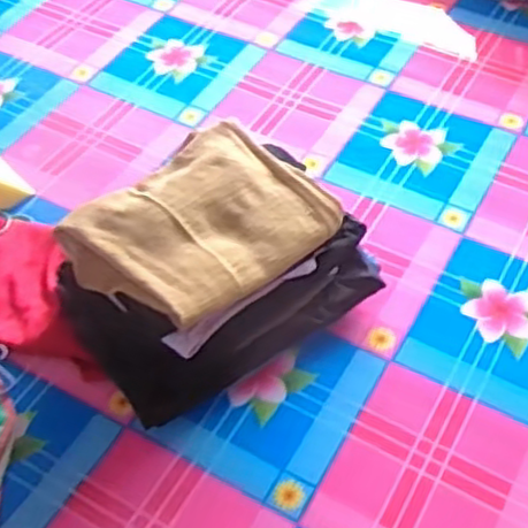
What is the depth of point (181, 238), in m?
0.938
